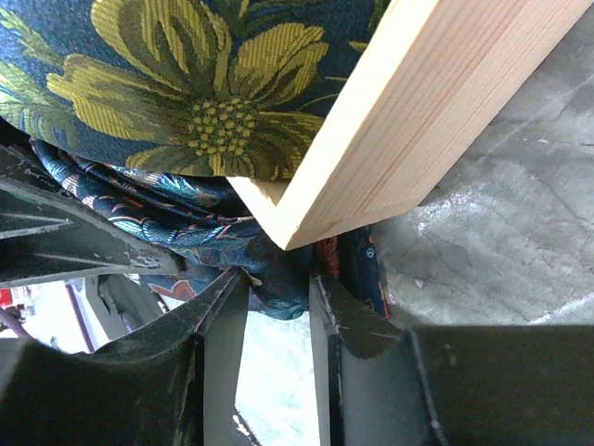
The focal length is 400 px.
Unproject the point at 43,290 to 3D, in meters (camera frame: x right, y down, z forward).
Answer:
(-0.351, 0.093, 0.551)

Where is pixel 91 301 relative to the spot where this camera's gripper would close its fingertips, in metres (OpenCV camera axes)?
(-0.197, 0.060, 0.247)

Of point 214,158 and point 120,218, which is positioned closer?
point 214,158

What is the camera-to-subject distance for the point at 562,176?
92mm

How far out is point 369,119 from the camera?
6.6 cm

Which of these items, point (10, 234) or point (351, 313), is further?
point (10, 234)

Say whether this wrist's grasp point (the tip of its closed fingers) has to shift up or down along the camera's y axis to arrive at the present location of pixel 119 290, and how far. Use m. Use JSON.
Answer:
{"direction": "down", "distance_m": 0.038}

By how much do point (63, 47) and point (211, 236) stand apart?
0.213 ft

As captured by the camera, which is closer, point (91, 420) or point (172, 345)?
point (91, 420)

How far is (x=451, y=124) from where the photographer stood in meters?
0.09

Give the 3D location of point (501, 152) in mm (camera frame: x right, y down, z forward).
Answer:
(51, -18, 101)

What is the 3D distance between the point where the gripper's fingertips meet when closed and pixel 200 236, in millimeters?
42

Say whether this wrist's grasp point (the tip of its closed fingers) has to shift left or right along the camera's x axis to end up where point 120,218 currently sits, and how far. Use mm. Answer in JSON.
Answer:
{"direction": "left", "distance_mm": 46}

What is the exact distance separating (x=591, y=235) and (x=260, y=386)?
167mm

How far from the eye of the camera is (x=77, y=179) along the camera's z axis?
0.12 m

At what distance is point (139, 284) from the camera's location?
0.30 m

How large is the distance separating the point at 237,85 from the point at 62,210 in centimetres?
9.6

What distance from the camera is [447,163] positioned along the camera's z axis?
0.351 ft

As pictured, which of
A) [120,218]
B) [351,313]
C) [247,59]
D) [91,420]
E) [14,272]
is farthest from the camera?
[14,272]

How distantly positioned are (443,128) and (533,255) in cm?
4.2

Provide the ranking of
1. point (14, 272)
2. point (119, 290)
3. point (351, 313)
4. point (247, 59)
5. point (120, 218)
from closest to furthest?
point (247, 59) → point (351, 313) → point (120, 218) → point (14, 272) → point (119, 290)

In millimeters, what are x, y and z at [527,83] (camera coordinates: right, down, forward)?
(54, -33, 94)

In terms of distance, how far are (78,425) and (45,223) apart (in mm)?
119

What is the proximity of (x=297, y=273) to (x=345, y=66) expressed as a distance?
77 millimetres

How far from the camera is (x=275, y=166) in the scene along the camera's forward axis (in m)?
0.08

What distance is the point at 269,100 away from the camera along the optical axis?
73 mm

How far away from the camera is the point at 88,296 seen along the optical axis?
400 millimetres
